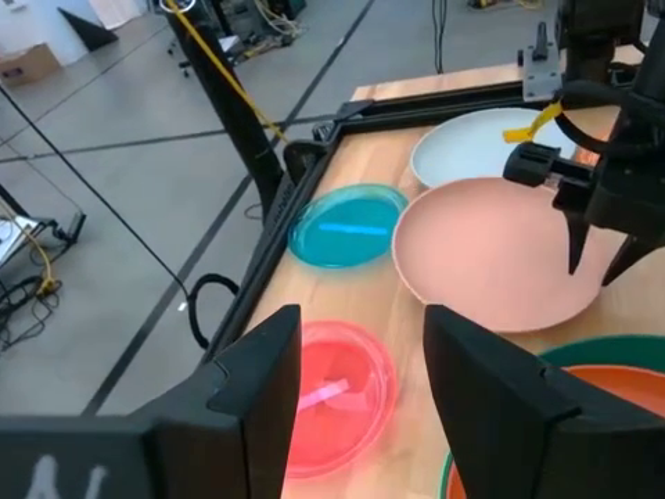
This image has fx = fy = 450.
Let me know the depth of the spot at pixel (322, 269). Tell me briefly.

21.5 inches, roughly.

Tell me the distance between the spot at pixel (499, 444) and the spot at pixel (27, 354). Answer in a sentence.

That's roughly 98.5 inches.

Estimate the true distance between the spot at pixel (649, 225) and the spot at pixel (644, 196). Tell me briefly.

roughly 0.8 inches

